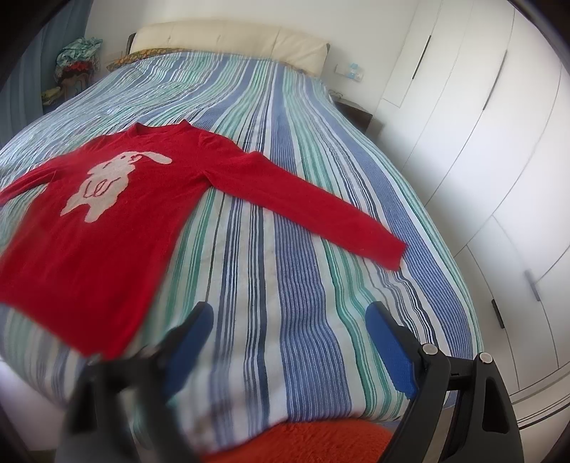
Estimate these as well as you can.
bed position in the image ... (306,249)
3D distance between pixel (226,419) and pixel (332,145) ... 0.468m.
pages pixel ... Pages not found.
red sweater position in the image ... (106,221)
range offset pixel (172,222) behind pixel (367,411) ... 0.101m.
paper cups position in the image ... Not in frame.
